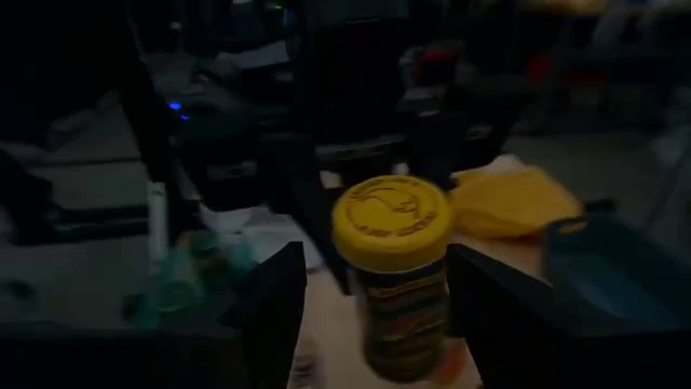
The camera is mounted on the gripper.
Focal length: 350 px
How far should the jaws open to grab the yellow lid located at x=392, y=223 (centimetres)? About 4.3 cm across.
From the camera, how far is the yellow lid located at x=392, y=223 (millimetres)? I'd estimate 130 mm.
